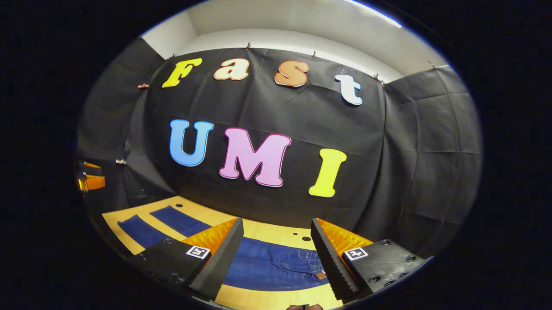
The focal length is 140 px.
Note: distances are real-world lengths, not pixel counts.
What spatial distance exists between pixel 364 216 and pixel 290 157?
75.5 cm

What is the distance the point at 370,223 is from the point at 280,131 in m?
0.975

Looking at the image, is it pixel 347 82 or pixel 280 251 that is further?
pixel 347 82

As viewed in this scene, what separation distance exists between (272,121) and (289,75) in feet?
1.407

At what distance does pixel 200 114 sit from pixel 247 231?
847mm

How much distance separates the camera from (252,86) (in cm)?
76.4

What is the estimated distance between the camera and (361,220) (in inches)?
31.54

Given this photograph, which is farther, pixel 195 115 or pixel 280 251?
pixel 195 115

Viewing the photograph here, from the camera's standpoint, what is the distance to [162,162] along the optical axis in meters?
0.742

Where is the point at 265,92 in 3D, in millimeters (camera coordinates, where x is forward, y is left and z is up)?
(763, 72, 459)

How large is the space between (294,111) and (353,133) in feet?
1.342

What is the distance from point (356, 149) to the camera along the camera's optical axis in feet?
2.553

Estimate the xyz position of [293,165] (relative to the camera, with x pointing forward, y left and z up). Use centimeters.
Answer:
(78.3, -9.6, -4.9)

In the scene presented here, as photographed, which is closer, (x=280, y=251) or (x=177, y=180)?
(x=280, y=251)

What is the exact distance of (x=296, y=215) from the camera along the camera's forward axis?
0.806 metres

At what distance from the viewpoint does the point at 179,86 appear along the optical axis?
0.701m

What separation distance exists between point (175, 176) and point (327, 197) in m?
1.031

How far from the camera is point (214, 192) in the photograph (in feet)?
2.616

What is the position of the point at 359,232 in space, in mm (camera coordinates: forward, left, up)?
(767, -632, -641)

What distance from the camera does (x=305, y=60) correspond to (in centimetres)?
81.6

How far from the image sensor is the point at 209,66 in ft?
2.317
